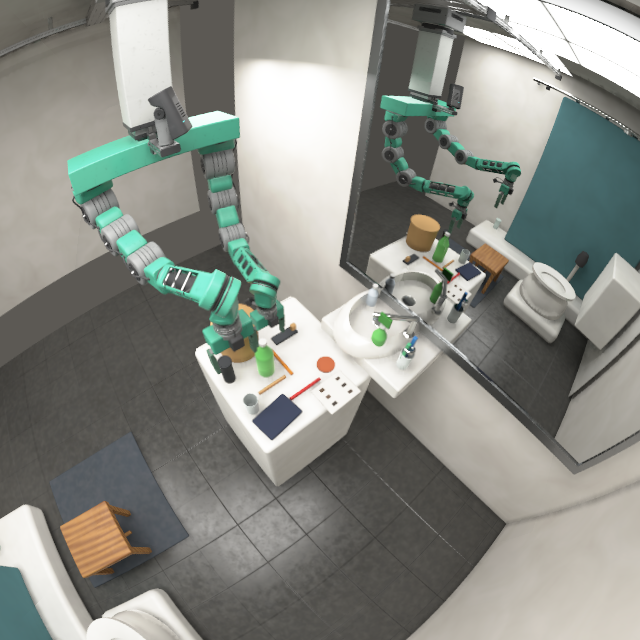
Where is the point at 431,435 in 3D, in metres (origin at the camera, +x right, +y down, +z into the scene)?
(0.734, 0.760, 1.885)

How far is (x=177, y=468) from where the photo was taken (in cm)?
176.8

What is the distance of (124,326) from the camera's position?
244.9 centimetres

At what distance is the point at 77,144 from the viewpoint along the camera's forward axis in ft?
6.81

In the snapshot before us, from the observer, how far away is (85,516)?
3.840 ft

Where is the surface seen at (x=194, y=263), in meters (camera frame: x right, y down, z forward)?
(-1.292, -0.582, 3.024)

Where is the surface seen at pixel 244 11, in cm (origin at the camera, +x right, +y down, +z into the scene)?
(-45.5, -185.7, 119.8)

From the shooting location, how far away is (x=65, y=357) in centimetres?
216.6

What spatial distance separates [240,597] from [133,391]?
164.5cm

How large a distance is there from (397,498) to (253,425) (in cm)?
120.6

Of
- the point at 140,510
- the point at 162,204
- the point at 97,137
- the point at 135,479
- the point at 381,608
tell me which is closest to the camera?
the point at 381,608

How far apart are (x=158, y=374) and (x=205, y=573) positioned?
4.886 feet

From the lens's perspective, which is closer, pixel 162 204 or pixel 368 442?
pixel 368 442

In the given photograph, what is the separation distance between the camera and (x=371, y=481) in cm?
183.6

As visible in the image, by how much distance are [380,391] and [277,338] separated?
1013 millimetres

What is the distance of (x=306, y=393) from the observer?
1.30 metres

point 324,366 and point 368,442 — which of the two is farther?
point 368,442

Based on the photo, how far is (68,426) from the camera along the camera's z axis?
1794 mm

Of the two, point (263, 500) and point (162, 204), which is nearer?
point (263, 500)

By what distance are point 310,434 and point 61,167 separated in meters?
3.30

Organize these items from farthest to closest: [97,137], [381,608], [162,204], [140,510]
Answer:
1. [162,204]
2. [97,137]
3. [140,510]
4. [381,608]

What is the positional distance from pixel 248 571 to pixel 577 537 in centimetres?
177.2

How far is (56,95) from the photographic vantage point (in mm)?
1590
